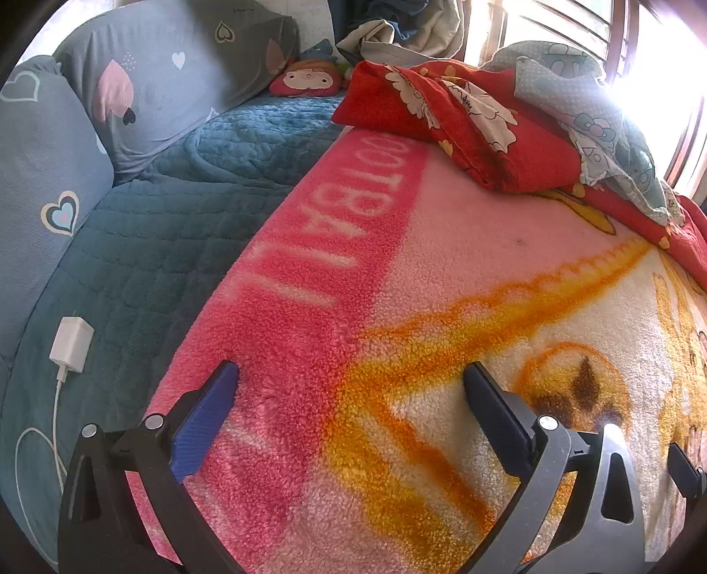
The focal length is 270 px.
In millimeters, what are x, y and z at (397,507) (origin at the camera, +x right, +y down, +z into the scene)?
(17, 79, 74)

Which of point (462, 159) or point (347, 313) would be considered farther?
point (462, 159)

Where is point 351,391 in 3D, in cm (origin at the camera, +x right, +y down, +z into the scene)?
(0.0, 3.9, 10.1)

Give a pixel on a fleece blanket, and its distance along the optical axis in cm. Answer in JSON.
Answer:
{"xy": [464, 274], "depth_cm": 13.4}

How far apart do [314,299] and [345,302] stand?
14 mm

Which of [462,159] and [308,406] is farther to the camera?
[462,159]

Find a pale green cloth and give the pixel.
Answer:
[588,106]

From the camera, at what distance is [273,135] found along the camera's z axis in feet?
1.428

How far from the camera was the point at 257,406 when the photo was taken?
0.097 metres

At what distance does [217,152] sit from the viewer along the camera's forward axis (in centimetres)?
42.4

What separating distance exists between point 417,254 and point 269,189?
0.299 meters

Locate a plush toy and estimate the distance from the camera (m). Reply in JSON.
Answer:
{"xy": [309, 82], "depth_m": 0.646}

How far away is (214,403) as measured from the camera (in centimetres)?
8.4

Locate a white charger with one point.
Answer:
(71, 345)

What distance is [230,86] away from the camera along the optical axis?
55.9 centimetres

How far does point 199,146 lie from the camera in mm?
445

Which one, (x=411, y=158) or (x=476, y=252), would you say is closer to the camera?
(x=476, y=252)

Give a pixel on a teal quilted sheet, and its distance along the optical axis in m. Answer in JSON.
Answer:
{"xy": [146, 247], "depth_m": 0.288}

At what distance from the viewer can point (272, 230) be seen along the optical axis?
0.505ft

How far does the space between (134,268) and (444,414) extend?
0.369m

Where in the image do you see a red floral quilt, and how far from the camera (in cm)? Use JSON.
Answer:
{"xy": [477, 128], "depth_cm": 17.2}

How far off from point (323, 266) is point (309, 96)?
0.772 meters

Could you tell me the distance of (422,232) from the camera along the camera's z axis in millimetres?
152
